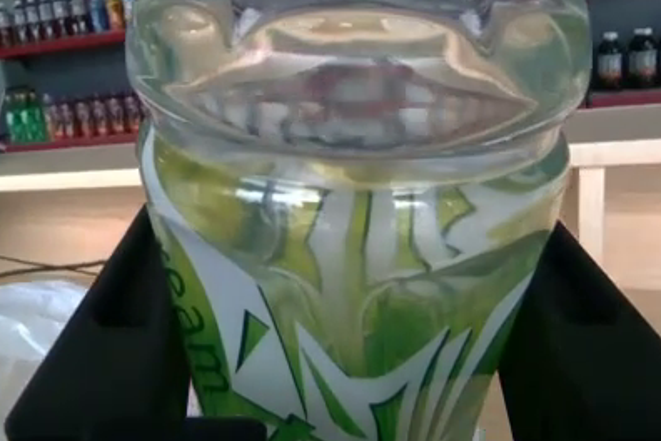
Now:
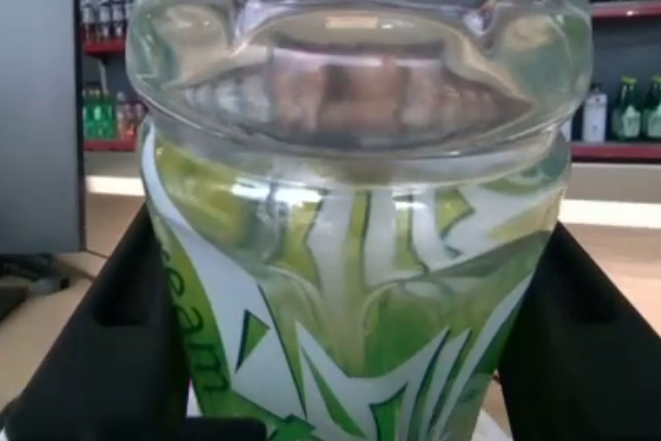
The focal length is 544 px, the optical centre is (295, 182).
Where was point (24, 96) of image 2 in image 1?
out of view
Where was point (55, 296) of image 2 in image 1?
out of view
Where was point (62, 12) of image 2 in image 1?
out of view
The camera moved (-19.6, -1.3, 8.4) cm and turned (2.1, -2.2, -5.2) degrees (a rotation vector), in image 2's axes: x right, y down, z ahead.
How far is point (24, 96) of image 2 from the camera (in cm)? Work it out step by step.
Match in image 1: out of view, so can't triangulate
Depth ≈ 57.9 cm
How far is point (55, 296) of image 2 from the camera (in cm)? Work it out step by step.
Match in image 1: out of view, so can't triangulate
Depth ≈ 72.5 cm
